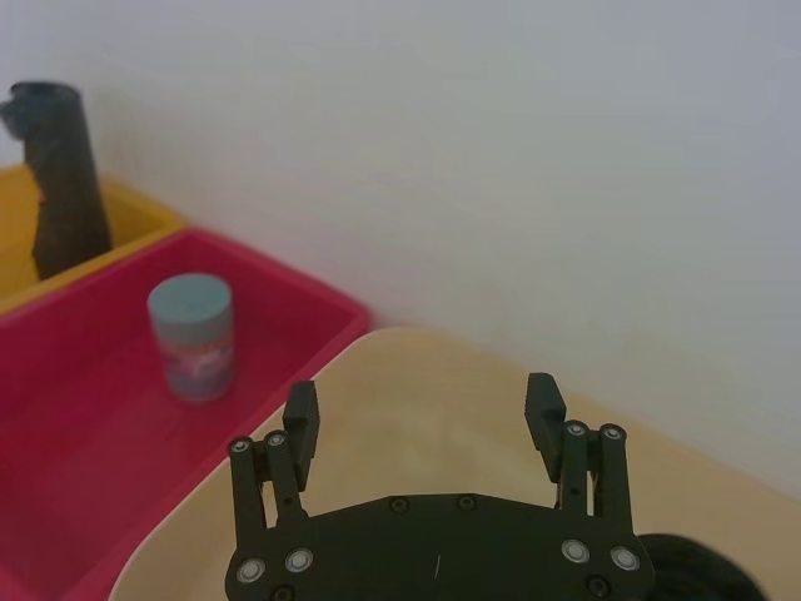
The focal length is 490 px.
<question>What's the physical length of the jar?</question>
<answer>about 86 millimeters</answer>
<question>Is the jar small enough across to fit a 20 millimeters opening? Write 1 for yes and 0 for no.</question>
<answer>0</answer>
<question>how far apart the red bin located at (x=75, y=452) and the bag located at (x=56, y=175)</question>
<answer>about 191 millimeters</answer>
